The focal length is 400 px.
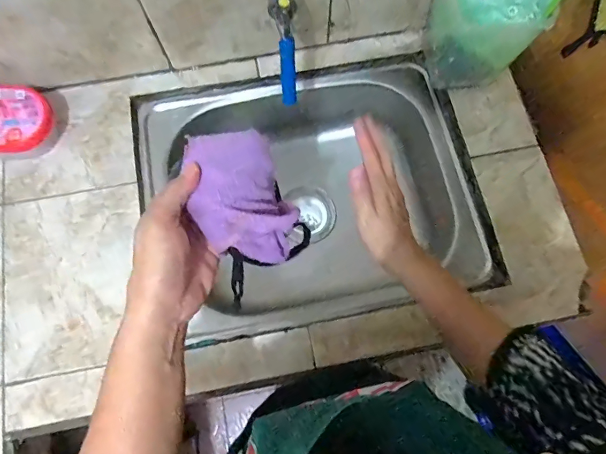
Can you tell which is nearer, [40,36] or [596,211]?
[40,36]

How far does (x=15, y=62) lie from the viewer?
22.28 inches

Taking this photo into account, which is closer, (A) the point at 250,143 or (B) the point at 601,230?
(A) the point at 250,143

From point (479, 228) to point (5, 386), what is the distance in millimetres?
680

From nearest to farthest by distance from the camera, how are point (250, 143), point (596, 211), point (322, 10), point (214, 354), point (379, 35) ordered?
point (250, 143)
point (214, 354)
point (322, 10)
point (379, 35)
point (596, 211)

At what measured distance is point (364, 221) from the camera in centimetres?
41.2

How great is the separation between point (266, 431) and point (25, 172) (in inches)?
20.36

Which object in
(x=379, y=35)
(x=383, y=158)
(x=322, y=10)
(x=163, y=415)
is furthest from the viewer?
(x=379, y=35)

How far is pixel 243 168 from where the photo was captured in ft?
1.12

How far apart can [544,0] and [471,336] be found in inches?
16.74

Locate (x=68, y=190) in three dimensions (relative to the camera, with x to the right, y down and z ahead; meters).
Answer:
(-0.346, -0.054, 0.585)

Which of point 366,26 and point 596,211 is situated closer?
point 366,26

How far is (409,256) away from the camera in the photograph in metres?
0.41

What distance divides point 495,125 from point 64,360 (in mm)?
687

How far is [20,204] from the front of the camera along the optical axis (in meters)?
0.58

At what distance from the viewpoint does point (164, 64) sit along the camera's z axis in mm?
621

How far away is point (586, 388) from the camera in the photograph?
343mm

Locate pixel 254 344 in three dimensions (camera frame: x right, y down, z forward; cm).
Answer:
(-6.4, 15.6, 52.7)

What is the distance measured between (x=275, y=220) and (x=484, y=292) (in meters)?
0.36

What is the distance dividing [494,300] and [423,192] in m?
0.19

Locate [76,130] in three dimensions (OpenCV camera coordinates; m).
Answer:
(-0.344, -0.146, 0.604)

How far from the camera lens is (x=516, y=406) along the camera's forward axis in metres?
0.35

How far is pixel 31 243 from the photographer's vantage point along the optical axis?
1.850 ft
